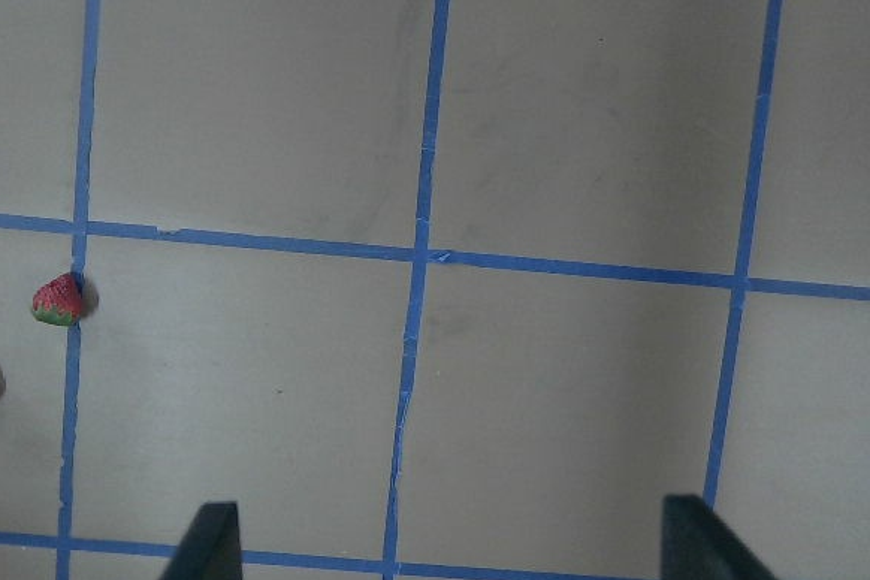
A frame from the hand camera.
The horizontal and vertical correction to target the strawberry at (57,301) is 9.6 inches left and 0.0 inches up.
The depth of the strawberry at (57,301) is 18.5 inches.
